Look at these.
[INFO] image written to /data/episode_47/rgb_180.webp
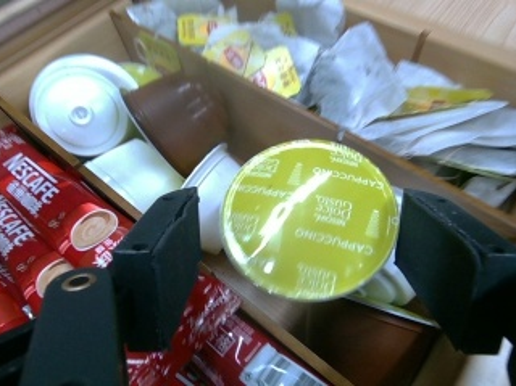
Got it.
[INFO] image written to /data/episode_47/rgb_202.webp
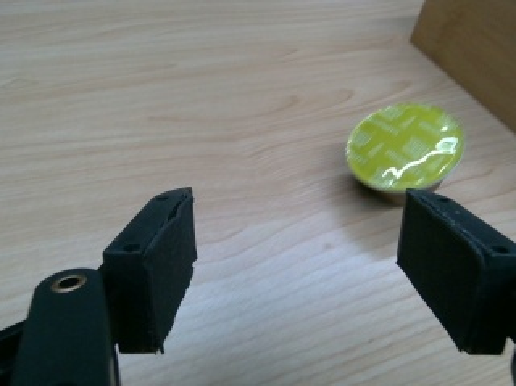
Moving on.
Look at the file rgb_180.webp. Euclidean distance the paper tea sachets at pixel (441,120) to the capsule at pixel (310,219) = 6.7 cm.
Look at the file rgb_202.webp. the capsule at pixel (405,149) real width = 5.0 cm.
